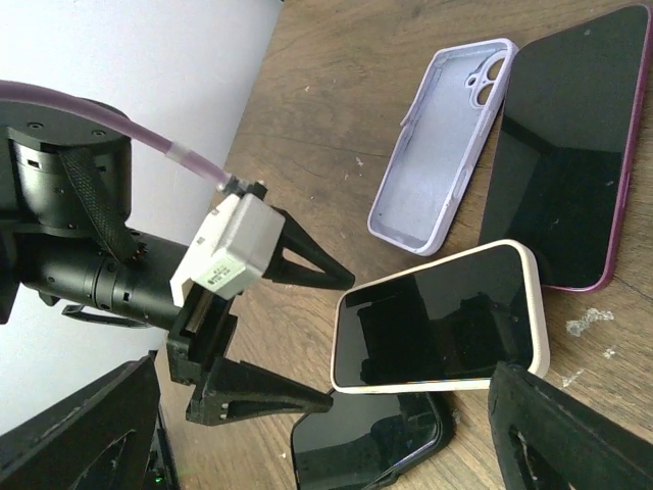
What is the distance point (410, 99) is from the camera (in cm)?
33.4

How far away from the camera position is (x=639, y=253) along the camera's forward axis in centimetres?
17.8

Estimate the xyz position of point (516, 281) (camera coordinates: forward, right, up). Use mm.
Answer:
(199, 97, -18)

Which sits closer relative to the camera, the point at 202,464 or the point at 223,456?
the point at 223,456

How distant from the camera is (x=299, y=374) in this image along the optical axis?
36.6 centimetres

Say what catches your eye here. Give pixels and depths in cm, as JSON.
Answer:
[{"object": "black phone", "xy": [367, 445], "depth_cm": 26.3}, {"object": "empty lilac case", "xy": [443, 143], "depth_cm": 28.7}, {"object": "cased phone", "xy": [439, 315], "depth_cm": 23.1}, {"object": "magenta-edged phone", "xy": [566, 153], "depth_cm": 20.7}]

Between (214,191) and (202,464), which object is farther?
(214,191)

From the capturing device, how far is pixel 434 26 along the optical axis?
1.090 feet

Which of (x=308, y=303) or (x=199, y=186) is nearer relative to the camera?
(x=308, y=303)

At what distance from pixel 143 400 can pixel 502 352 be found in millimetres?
166

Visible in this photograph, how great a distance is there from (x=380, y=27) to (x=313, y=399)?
14.11 inches

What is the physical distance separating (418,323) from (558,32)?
18.8 centimetres

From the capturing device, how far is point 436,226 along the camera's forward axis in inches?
10.17

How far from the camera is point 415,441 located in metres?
0.23

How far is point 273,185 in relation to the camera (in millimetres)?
509

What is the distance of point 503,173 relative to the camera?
0.24m

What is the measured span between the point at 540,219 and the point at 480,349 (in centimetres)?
7.6

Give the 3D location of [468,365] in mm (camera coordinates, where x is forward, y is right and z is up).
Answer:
(205, 75, -63)
